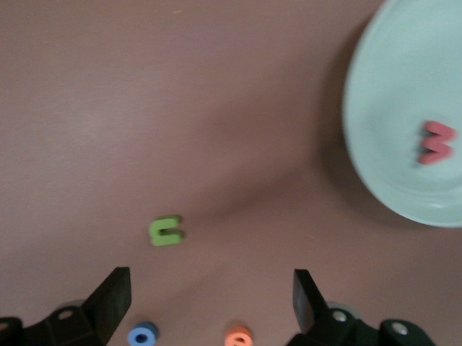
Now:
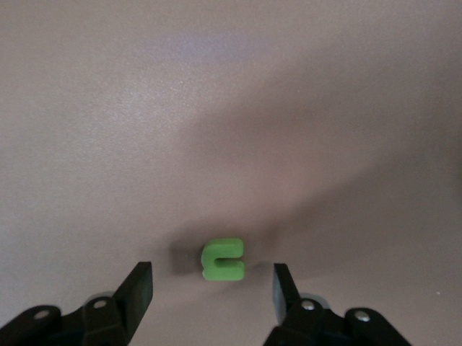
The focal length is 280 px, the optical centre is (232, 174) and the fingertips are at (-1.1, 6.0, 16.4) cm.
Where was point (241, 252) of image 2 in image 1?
[177, 224]
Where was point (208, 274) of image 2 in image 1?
[154, 241]
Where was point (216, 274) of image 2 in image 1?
[160, 240]
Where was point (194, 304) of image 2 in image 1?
[147, 264]
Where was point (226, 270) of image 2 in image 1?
[167, 237]
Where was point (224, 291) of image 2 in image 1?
[167, 252]
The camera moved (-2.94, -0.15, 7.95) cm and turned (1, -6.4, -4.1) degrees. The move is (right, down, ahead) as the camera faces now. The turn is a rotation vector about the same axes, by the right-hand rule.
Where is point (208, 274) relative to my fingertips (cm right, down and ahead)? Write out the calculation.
Match in image 1: (154, 241)
Lens distortion: small
Without the rotation = (154, 241) rotated by (-1, 6.4, 4.1) degrees = (182, 240)
Shift in y = 240 - 274 = -34 px
Pixels from centre = 240 - 174 = 66 px
Depth = (focal length · move down - pixels from centre · move ahead) / shift = (280 · (-0.15) - 66 · 7.95) / (-34) = (-42 - 524.7) / (-34) = -566.7 / (-34) = 16.7 cm
Right of the camera = (x - centre x) · depth / focal length = (208 - 232) · 16.7 / 280 = -1.4 cm
Down from the camera = (y - centre y) · depth / focal length = (274 - 174) · 16.7 / 280 = 6.0 cm
Offset = (right, down, depth) - fingertips = (-1.4, 6.0, 16.7) - (-1.1, 6.0, 16.4) = (-0.3, 0.0, 0.3) cm
Would closing now pinch that exact spot? yes
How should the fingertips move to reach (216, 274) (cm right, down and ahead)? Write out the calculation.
Match in image 1: (160, 240)
Lens distortion: small
Without the rotation = (160, 240) rotated by (-1, 6.4, 4.1) degrees = (188, 239)
Shift in y = 239 - 274 = -35 px
Pixels from centre = 239 - 174 = 65 px
Depth = (focal length · move down - pixels from centre · move ahead) / shift = (280 · (-0.15) - 65 · 7.95) / (-35) = (-42 - 516.75) / (-35) = -558.75 / (-35) = 16.0 cm
Right of the camera = (x - centre x) · depth / focal length = (216 - 232) · 16.0 / 280 = -0.9 cm
Down from the camera = (y - centre y) · depth / focal length = (274 - 174) · 16.0 / 280 = 5.7 cm
Offset = (right, down, depth) - fingertips = (-0.9, 5.7, 16.0) - (-1.1, 6.0, 16.4) = (0.2, -0.3, -0.4) cm
Would closing now pinch that exact spot? yes
